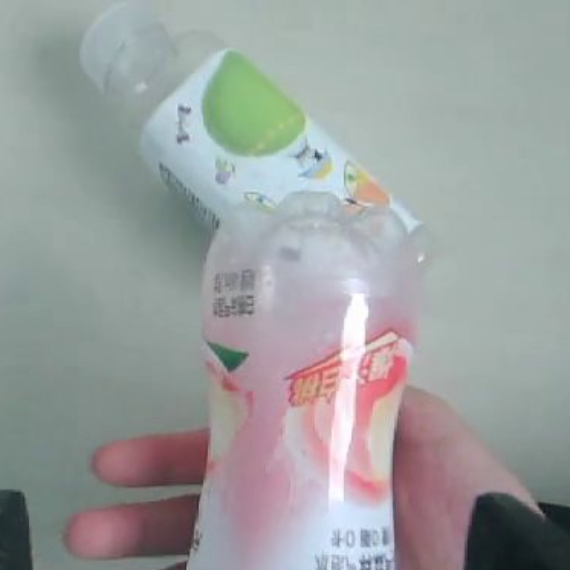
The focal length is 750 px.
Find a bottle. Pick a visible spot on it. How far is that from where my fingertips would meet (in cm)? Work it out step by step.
Where the fingertips would meet: pixel (242, 538), depth ~ 12.0 cm
Bottle: pixel (223, 136), depth ~ 31.7 cm
Forward = object depth - fingertip depth = 31.7 - 12.0 = 19.7 cm
Right of the fingertips ~ -0.9 cm
Down from the fingertips ~ -11.7 cm
Total distance = sqrt(forward**2 + right**2 + down**2) = sqrt(19.7**2 + (-0.9)**2 + (-11.7)**2) = 22.9 cm
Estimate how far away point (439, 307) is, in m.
0.362
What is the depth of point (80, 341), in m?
0.379
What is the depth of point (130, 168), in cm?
38.7
